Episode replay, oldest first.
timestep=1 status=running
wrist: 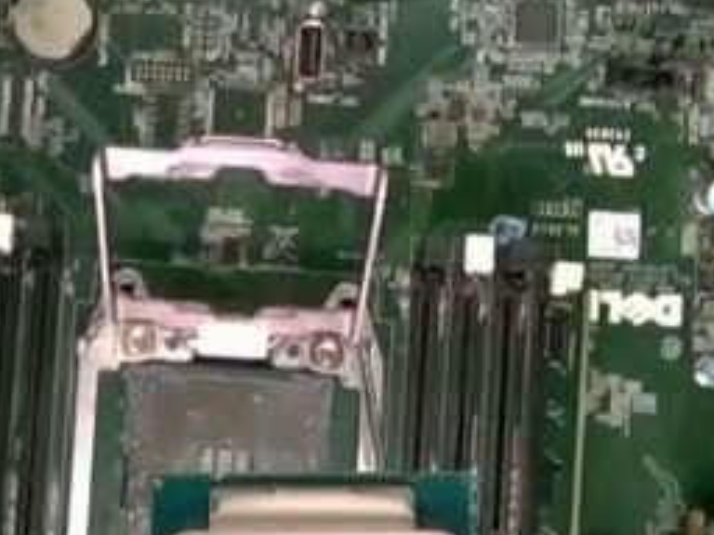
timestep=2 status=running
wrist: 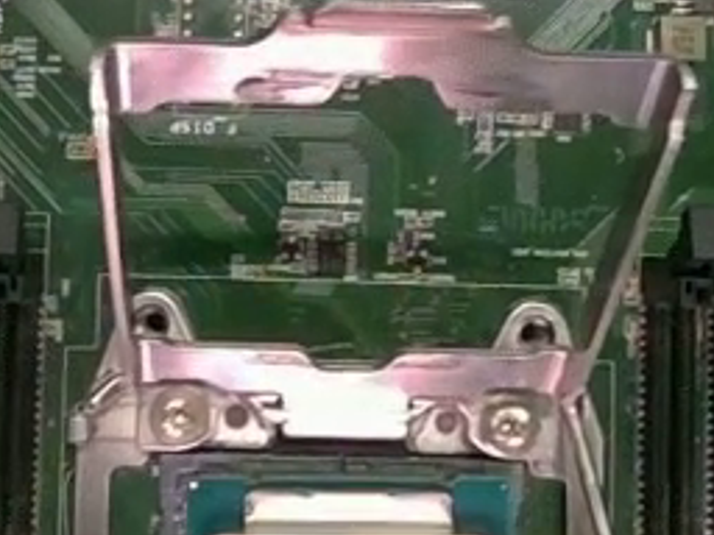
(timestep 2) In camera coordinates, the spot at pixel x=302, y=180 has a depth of 16.3 cm.
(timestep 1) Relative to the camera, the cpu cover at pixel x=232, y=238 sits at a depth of 27.7 cm.
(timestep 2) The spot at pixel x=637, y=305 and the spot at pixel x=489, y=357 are 2.4 cm apart.
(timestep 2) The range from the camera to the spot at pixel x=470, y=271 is 16.5 cm.
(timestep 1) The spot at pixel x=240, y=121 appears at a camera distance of 27.8 cm.
